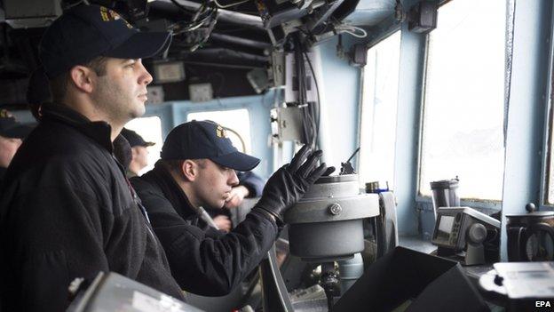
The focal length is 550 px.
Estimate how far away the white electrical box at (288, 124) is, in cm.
412.1
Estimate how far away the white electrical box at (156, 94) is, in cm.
638.5
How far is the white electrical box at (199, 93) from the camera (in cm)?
643.8
